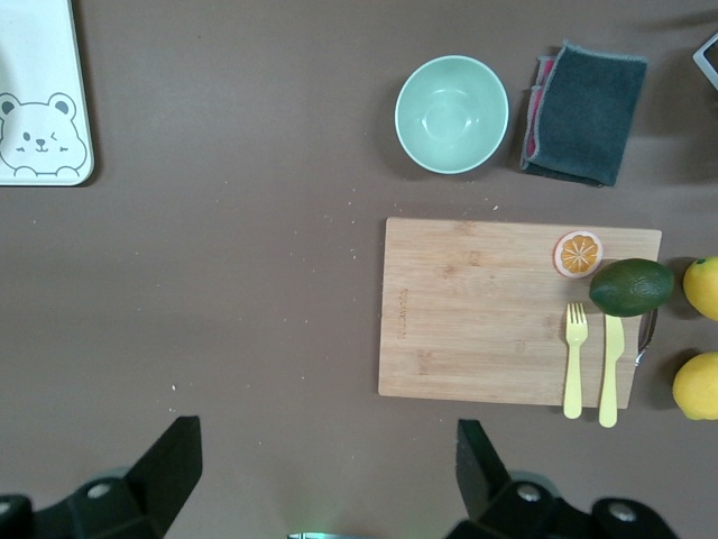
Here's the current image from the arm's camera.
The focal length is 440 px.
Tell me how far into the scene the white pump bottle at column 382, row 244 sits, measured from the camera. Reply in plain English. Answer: I can't answer that: there isn't a white pump bottle in the photo.
